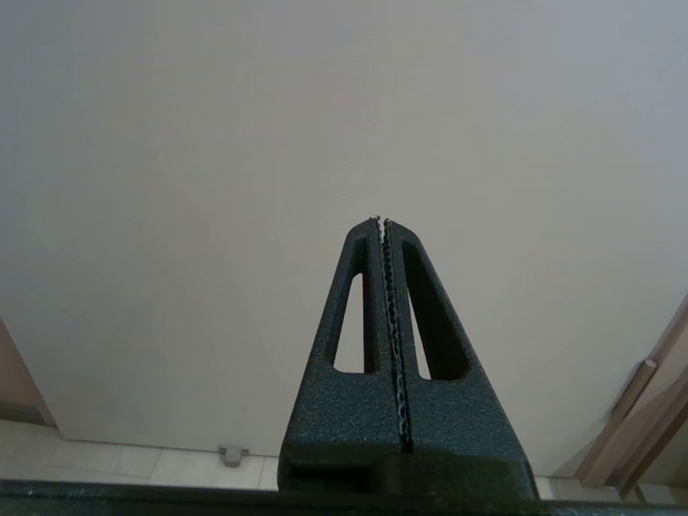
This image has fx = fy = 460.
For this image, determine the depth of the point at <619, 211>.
The range from the camera to the point at <619, 211> is 49.3 centimeters.

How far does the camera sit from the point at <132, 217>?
From where the picture was taken, the point at <132, 217> is about 55.2 centimeters away.

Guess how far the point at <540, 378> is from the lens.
From the viewpoint of this photo, the point at <540, 378> is 65.9 centimeters away.

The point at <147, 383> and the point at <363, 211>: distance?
The distance separating the point at <147, 383> and the point at <363, 211> is roughly 47.8 centimeters.

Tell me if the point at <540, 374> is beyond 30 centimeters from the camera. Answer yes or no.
Yes.

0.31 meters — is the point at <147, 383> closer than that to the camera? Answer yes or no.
No.

